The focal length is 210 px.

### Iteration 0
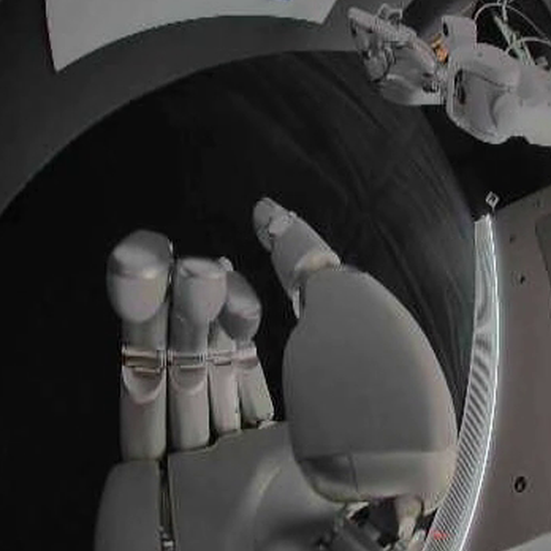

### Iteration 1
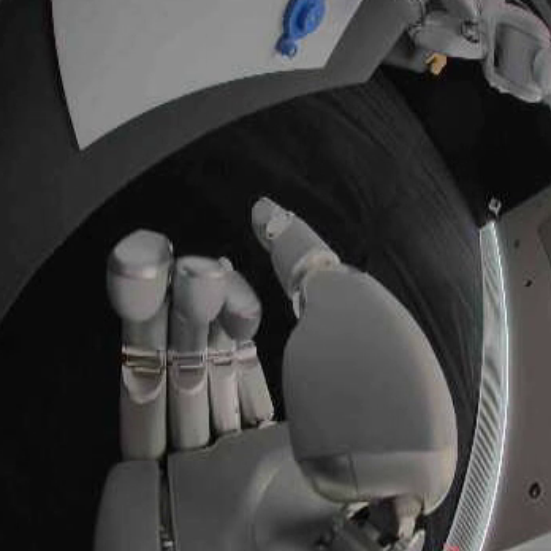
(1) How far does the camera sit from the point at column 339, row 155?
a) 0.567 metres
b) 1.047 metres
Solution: b) 1.047 metres
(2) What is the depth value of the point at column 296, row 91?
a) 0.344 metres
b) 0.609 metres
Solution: a) 0.344 metres
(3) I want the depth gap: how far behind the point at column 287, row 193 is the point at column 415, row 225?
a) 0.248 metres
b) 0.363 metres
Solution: b) 0.363 metres
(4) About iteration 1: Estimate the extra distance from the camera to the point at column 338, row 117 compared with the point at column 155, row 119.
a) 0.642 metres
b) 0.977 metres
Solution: b) 0.977 metres
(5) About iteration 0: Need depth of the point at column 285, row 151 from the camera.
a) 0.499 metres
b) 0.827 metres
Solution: b) 0.827 metres
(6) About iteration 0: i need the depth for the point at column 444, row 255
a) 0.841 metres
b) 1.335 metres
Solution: b) 1.335 metres
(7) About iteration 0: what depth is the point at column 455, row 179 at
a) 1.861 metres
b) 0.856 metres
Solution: a) 1.861 metres
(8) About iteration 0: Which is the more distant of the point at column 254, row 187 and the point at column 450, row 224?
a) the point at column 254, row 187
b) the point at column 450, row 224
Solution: b) the point at column 450, row 224
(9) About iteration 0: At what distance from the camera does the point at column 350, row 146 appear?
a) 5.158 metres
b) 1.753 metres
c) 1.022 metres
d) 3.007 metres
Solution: c) 1.022 metres
